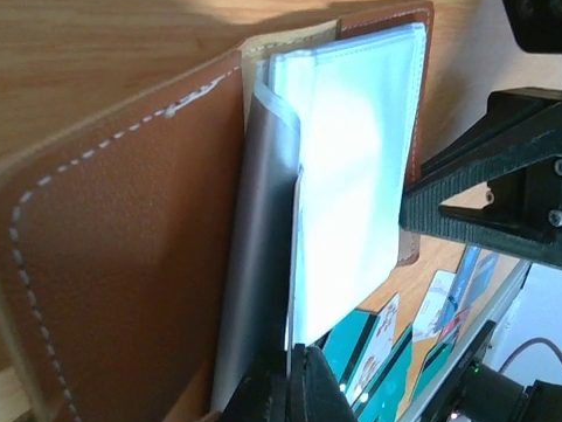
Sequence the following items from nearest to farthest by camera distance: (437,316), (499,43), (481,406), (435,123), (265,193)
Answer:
(265,193), (435,123), (499,43), (437,316), (481,406)

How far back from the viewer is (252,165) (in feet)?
0.351

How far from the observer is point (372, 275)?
0.582 feet

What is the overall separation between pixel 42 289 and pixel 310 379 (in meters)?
0.047

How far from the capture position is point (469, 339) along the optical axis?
1.717ft

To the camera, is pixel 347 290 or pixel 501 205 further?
pixel 501 205

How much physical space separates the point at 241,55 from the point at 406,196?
0.330ft

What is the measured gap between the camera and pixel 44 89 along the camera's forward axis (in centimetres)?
7.2

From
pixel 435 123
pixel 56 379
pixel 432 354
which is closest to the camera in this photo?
pixel 56 379

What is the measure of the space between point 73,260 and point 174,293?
0.096 ft

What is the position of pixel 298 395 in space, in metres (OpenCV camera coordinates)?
(0.003, 0.029, 0.072)

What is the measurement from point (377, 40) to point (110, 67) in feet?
0.263

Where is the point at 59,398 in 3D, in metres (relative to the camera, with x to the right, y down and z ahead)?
(-0.041, 0.034, 0.084)

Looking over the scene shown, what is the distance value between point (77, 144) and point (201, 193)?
3.1 cm

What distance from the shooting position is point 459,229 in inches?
7.16

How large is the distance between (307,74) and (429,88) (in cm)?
9.2

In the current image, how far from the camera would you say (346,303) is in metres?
0.168

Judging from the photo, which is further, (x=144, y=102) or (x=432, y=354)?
(x=432, y=354)

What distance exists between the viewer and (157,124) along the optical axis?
0.283 feet

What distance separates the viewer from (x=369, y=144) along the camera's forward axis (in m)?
0.146

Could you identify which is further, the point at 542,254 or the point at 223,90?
the point at 542,254

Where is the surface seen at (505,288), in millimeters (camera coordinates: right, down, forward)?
(299, 103, 603)

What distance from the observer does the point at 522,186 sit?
19.5cm
